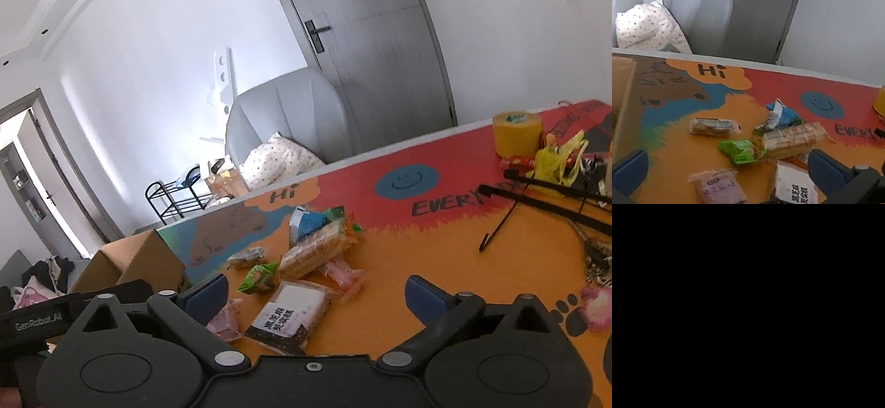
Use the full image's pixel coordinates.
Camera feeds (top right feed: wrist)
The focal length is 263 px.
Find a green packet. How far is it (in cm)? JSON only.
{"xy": [738, 150], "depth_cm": 29.5}
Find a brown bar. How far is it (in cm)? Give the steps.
Position in the image: (714, 126)
Endpoints: (690, 126), (740, 128)
Size in the image = sqrt((740 - 690)**2 + (128 - 126)**2) = 50 px
True size ~ 6.6 cm
Depth = focal length * true size / size in the image = 263 * 6.6 / 50 = 34.7 cm
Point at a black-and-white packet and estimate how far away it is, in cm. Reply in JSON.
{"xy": [793, 193], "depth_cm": 25.1}
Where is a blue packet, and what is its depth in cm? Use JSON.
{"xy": [782, 115], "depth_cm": 34.9}
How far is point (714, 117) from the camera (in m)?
0.377
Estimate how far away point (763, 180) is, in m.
0.295
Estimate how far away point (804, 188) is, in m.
0.262
